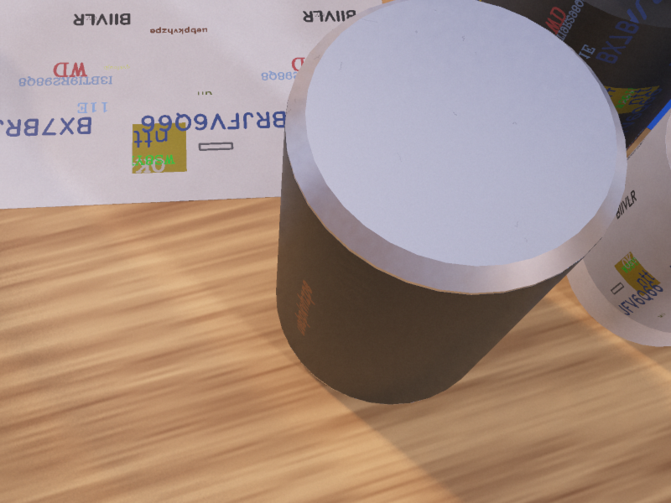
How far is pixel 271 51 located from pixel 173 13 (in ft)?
0.140

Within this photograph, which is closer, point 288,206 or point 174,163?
point 288,206

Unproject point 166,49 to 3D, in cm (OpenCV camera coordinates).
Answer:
(-6.6, -7.8, 28.9)

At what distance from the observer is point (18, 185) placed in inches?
10.24

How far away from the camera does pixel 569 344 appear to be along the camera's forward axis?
255 mm

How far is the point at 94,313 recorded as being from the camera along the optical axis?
24.4 cm

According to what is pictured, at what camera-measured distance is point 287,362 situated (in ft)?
0.799

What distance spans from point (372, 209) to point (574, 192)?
4.2cm

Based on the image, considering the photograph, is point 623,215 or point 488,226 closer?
point 488,226

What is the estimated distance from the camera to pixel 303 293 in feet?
0.624

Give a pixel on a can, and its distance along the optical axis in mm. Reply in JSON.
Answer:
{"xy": [435, 191], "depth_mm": 148}

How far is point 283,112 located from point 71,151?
7.9 cm

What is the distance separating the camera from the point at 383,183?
0.147 m

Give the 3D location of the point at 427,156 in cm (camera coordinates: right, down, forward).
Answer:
(1.9, -1.9, 15.1)

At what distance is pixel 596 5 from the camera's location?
201 millimetres

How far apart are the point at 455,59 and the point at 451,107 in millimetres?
13

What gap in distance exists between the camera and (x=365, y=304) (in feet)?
0.537

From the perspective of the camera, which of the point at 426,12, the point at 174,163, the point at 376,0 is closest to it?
the point at 426,12
